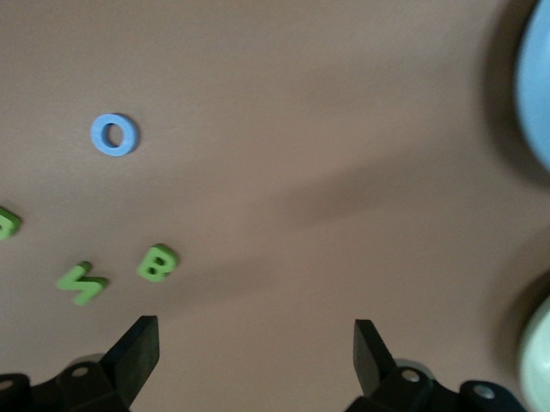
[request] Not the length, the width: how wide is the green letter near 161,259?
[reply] ~1.1 inches
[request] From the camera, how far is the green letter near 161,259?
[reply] ~11.6 inches
